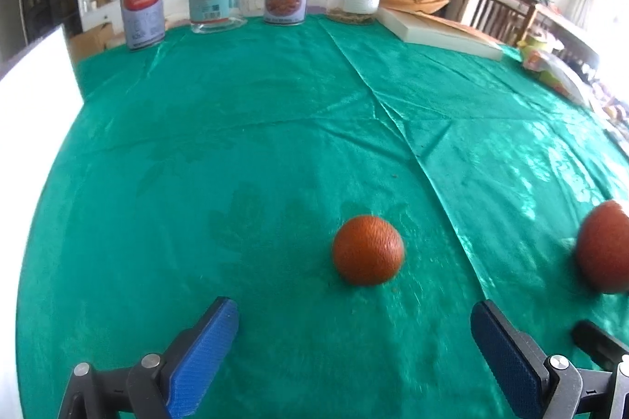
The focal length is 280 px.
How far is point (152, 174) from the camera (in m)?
0.145
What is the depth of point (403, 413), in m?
0.098
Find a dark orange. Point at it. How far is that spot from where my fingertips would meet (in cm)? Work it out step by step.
Where the fingertips would meet: at (352, 294), depth ≈ 13.1 cm
Dark orange: at (368, 250), depth ≈ 11.2 cm
Ahead = object depth − fingertip depth = 11.2 − 13.1 = -1.9 cm
Right of the fingertips ≈ 0.6 cm
Down from the fingertips ≈ -2.3 cm
Straight-line distance = √(ahead² + right² + down²) = √((-1.9)² + 0.6² + (-2.3)²) = 3.0 cm
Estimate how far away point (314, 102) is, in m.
0.209
